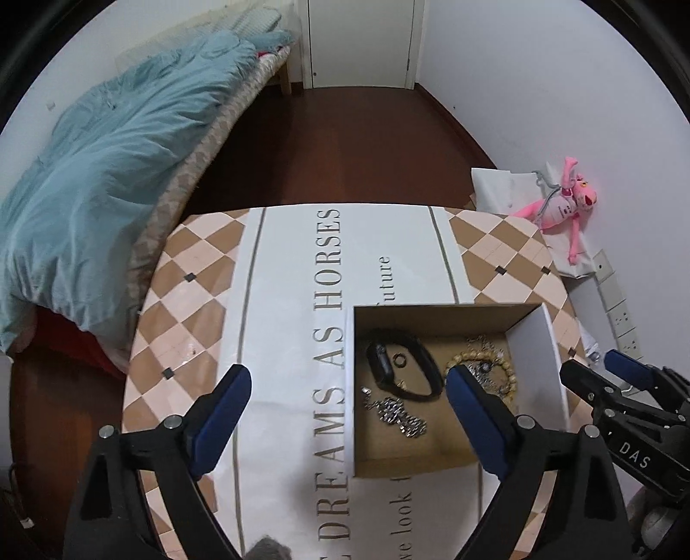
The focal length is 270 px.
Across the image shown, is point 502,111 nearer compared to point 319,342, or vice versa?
point 319,342

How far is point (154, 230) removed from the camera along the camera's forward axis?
354 millimetres

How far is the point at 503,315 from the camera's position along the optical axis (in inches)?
8.30

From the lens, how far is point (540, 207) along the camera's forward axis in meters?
0.628

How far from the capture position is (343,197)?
999 mm

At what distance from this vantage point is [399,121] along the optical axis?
1375 millimetres

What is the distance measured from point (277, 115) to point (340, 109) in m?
0.414

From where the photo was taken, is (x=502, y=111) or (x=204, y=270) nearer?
(x=204, y=270)

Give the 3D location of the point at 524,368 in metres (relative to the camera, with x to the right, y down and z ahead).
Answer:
(0.174, 0.074, 0.211)

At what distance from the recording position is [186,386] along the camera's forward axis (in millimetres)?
221

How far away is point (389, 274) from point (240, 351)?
0.176 metres

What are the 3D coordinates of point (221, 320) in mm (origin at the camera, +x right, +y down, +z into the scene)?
(-133, 29, 258)

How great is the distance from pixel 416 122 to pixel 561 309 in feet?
5.147

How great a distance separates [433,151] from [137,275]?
4.553 feet

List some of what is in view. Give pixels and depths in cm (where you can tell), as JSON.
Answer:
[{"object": "silver chain bracelet", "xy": [397, 414]}, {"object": "pink plush toy", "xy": [561, 206], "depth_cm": 57.5}, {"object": "black watch", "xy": [403, 373], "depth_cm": 23.3}, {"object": "table", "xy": [194, 275], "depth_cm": 28.5}, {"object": "blue duvet", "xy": [108, 146]}, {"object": "cardboard box", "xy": [537, 362], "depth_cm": 19.2}]

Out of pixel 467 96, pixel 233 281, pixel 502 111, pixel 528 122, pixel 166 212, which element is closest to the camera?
pixel 233 281

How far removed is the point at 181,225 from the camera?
1.075 ft

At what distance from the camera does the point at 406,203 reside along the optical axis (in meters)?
0.993
